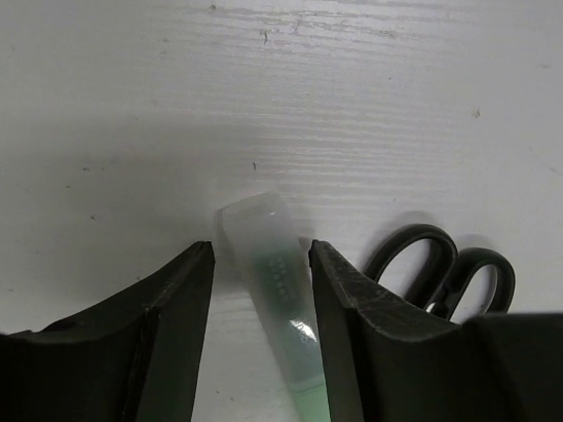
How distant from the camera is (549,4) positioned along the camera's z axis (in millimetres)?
144

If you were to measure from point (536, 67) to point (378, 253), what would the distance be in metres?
0.09

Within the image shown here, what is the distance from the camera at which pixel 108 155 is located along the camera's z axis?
5.41 inches

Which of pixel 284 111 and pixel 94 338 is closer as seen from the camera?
pixel 94 338

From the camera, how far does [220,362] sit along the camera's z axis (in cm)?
16.7

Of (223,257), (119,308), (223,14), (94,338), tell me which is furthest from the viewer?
(223,257)

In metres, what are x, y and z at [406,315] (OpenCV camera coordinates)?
(0.024, 0.020, 0.079)

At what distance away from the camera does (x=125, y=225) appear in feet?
0.48

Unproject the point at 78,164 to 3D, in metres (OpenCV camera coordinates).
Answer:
(-0.070, -0.016, 0.137)

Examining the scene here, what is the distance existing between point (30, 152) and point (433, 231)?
148 millimetres

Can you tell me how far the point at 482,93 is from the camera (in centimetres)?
15.0

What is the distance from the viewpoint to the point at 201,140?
0.14 m

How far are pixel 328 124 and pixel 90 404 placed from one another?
114 mm

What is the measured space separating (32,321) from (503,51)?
0.20 metres

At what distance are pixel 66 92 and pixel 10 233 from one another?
2.14 inches

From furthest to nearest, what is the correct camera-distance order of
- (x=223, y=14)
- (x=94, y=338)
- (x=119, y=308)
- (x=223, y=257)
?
(x=223, y=257), (x=223, y=14), (x=119, y=308), (x=94, y=338)

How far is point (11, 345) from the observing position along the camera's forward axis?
0.04 meters

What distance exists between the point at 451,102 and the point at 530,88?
0.03 m

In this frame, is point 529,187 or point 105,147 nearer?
point 105,147

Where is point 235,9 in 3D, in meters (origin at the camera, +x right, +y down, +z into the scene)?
(-0.015, -0.066, 0.130)

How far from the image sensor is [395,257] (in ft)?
0.52

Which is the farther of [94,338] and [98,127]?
[98,127]

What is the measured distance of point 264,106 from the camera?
0.459 ft
